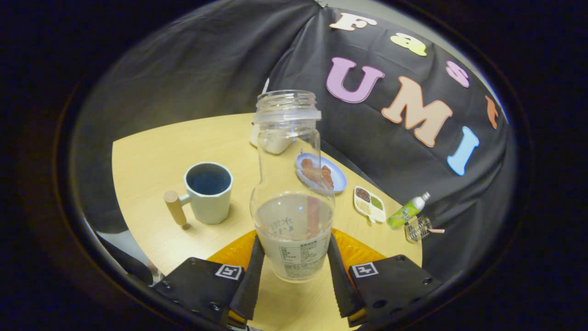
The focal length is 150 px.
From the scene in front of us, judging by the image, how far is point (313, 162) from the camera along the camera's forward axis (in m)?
0.093

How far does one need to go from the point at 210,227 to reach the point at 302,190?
231 millimetres

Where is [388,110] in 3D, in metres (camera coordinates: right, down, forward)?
(0.464, -0.354, 0.594)

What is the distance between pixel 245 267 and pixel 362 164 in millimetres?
838

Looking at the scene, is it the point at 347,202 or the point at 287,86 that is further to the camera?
the point at 287,86

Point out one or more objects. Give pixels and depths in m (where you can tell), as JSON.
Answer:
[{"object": "clear small cup", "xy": [418, 228]}, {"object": "orange coaster", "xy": [353, 250], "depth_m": 0.094}, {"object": "wooden handle", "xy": [175, 208], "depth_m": 0.141}, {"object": "clear uncapped bottle", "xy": [292, 197]}, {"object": "round wooden table", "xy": [151, 156]}, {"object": "pale green cup", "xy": [209, 192]}]

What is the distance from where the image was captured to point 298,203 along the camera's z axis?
0.293 ft

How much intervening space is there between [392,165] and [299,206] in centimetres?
79.5

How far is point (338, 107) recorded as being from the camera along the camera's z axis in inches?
29.07

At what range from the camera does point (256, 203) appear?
0.317 feet

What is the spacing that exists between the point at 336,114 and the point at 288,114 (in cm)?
79.1

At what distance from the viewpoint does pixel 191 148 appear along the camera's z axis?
0.387 m

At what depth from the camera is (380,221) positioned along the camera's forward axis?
0.411 meters

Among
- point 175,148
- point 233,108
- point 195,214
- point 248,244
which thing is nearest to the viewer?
point 248,244

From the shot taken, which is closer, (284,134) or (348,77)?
(284,134)

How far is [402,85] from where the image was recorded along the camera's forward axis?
487 millimetres

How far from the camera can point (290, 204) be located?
89 mm

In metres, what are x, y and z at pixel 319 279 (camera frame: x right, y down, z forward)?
(0.042, 0.231, 0.207)
